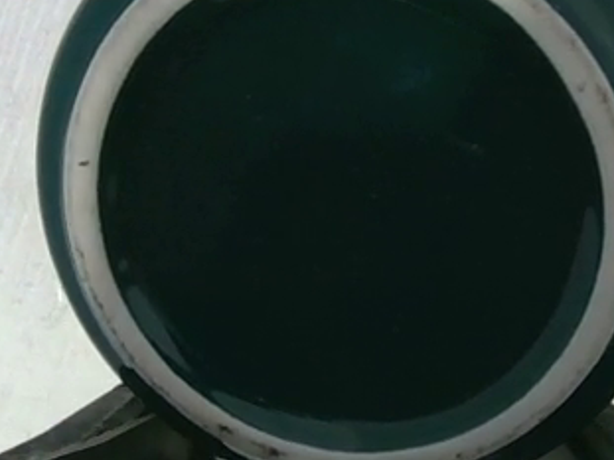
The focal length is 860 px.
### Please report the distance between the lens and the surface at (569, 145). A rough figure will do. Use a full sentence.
The camera is separated from the surface at (569, 145) by 9 centimetres.

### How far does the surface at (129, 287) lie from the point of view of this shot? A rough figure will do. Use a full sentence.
The estimated depth of the surface at (129, 287) from the camera is 11 centimetres.

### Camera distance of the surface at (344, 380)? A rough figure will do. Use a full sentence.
The surface at (344, 380) sits 11 centimetres from the camera.

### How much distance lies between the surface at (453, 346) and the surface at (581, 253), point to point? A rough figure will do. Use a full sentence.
Going straight from the surface at (453, 346) to the surface at (581, 253) covers 2 centimetres.

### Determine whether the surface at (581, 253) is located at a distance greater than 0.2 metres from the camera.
No

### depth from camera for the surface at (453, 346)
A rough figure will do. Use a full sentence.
The depth of the surface at (453, 346) is 10 centimetres.

